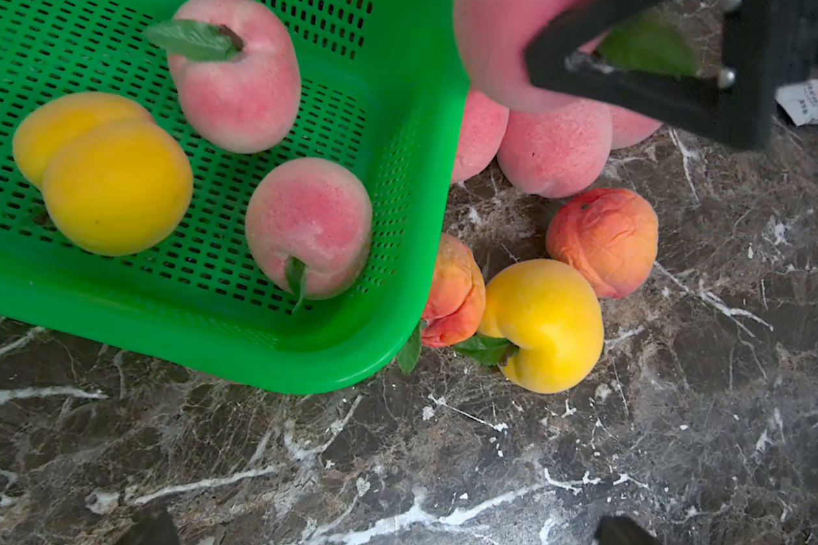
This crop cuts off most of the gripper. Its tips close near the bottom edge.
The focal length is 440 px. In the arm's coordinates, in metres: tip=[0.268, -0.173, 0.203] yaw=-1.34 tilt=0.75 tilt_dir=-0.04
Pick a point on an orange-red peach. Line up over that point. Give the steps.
Orange-red peach: at (454, 294)
Where the gripper would land: (309, 453)
Gap right in the image ≈ 0.076 m
Gap up in the image ≈ 0.088 m
Image right, in the arm's axes = (cos(yaw), sin(yaw)) = (cos(-1.34), sin(-1.34)) = (0.229, -0.973)
Image up, in the arm's axes = (-sin(yaw), cos(yaw)) = (0.973, 0.229)
Move = gap right × image right + gap up × image up = 0.076 × (0.229, -0.973) + 0.088 × (0.973, 0.229) = (0.103, -0.054) m
New position = tip + move = (0.268, -0.173) + (0.103, -0.054) = (0.371, -0.227) m
Length of the move = √(0.103² + (-0.054)²) = 0.116 m
Lined up before the move (within 0.02 m)? 0.116 ≥ 0.02, so no
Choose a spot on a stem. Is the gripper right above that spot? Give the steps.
Stem: at (233, 37)
Where the gripper would land: (309, 453)
Gap right in the image ≈ -0.059 m
Gap up in the image ≈ 0.214 m
Image right, in the arm's axes = (cos(yaw), sin(yaw)) = (cos(-1.34), sin(-1.34)) = (0.229, -0.973)
Image up, in the arm's axes = (-sin(yaw), cos(yaw)) = (0.973, 0.229)
Move = gap right × image right + gap up × image up = -0.059 × (0.229, -0.973) + 0.214 × (0.973, 0.229) = (0.195, 0.106) m
New position = tip + move = (0.268, -0.173) + (0.195, 0.106) = (0.463, -0.067) m
Length of the move = √(0.195² + 0.106²) = 0.222 m
Lined up (within 0.02 m)? 0.222 ≥ 0.02, so no
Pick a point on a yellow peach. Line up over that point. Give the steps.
Yellow peach: at (542, 334)
Where the gripper would land: (309, 453)
Gap right in the image ≈ 0.132 m
Gap up in the image ≈ 0.067 m
Image right, in the arm's axes = (cos(yaw), sin(yaw)) = (cos(-1.34), sin(-1.34)) = (0.229, -0.973)
Image up, in the arm's axes = (-sin(yaw), cos(yaw)) = (0.973, 0.229)
Move = gap right × image right + gap up × image up = 0.132 × (0.229, -0.973) + 0.067 × (0.973, 0.229) = (0.095, -0.113) m
New position = tip + move = (0.268, -0.173) + (0.095, -0.113) = (0.363, -0.286) m
Length of the move = √(0.095² + (-0.113)²) = 0.148 m
Lined up before the move (within 0.02 m)? 0.148 ≥ 0.02, so no
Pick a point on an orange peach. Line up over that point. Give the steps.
Orange peach: at (605, 241)
Where the gripper would land: (309, 453)
Gap right in the image ≈ 0.190 m
Gap up in the image ≈ 0.131 m
Image right, in the arm's axes = (cos(yaw), sin(yaw)) = (cos(-1.34), sin(-1.34)) = (0.229, -0.973)
Image up, in the arm's axes = (-sin(yaw), cos(yaw)) = (0.973, 0.229)
Move = gap right × image right + gap up × image up = 0.190 × (0.229, -0.973) + 0.131 × (0.973, 0.229) = (0.171, -0.155) m
New position = tip + move = (0.268, -0.173) + (0.171, -0.155) = (0.439, -0.328) m
Length of the move = √(0.171² + (-0.155)²) = 0.231 m
Lined up before the move (within 0.02 m)? 0.231 ≥ 0.02, so no
